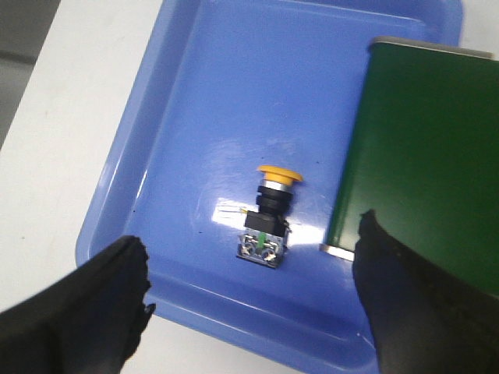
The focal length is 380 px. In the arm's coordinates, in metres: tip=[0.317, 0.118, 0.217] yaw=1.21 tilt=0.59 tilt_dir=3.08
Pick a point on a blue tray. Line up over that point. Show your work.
Blue tray: at (246, 85)
Going straight down, the gripper lands at: (288, 262)
Error right in the picture ≈ -0.040 m
Error up in the picture ≈ 0.155 m
Picture right, in the arm's axes = (cos(yaw), sin(yaw)) = (cos(1.21), sin(1.21)) = (0.353, 0.936)
Picture up, in the arm's axes = (-sin(yaw), cos(yaw)) = (-0.936, 0.353)
Move = error right × picture right + error up × picture up = -0.040 × (0.353, 0.936) + 0.155 × (-0.936, 0.353) = (-0.159, 0.017) m
New position = tip + move = (0.317, 0.118) + (-0.159, 0.017) = (0.158, 0.135) m
Distance to move = √((-0.159)² + 0.017²) = 0.160 m
Lined up before the move (within 0.02 m)? 0.160 ≥ 0.02, so no
